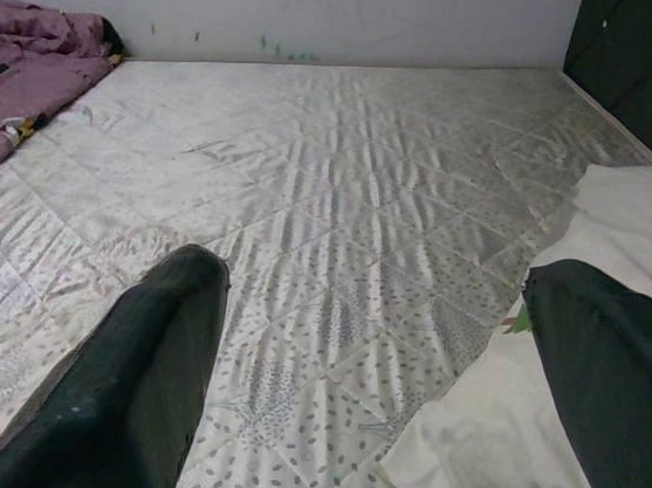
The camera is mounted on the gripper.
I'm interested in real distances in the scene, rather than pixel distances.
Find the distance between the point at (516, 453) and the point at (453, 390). 79 millimeters.
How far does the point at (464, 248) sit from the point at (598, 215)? 193 millimeters.
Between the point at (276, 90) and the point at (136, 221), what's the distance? 573 millimeters.
